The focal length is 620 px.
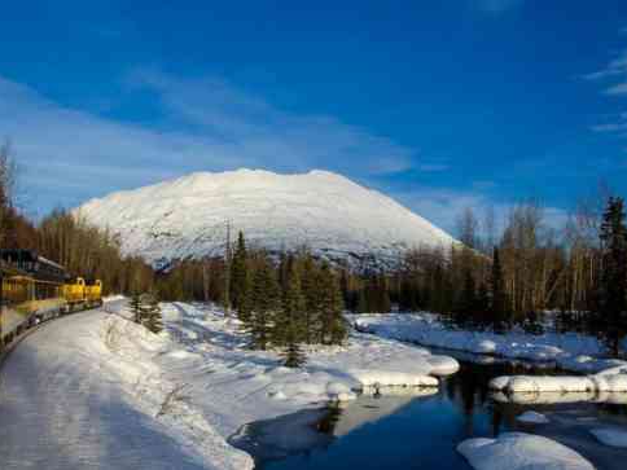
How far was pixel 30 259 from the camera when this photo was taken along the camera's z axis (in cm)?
2757

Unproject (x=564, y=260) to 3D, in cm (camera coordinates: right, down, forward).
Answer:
(2953, 305, 7338)

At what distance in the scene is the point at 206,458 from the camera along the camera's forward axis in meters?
14.4

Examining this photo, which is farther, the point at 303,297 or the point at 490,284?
the point at 490,284

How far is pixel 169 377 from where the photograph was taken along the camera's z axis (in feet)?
96.4

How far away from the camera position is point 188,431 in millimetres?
17138

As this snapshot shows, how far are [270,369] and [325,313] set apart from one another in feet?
52.7

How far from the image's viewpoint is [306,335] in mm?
46622

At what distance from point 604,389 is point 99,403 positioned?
79.5 ft

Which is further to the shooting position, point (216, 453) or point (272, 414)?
point (272, 414)

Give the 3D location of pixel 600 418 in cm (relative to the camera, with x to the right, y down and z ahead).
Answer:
(1067, 684, 2318)

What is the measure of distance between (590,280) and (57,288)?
54194mm

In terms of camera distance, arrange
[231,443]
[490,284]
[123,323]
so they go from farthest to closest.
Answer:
[490,284] > [123,323] > [231,443]

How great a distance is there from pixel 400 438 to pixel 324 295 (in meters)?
29.6

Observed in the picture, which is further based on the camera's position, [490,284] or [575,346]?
[490,284]

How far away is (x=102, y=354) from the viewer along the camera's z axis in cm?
2681

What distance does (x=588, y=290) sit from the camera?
5952 cm

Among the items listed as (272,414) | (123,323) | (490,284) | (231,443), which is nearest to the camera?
(231,443)

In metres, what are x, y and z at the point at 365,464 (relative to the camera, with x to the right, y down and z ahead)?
(1.42, 6.23, 16.84)

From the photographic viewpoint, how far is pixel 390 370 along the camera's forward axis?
109 feet

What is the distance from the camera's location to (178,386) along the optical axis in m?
26.5

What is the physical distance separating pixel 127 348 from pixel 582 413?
77.7ft

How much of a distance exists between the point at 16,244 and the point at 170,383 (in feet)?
106
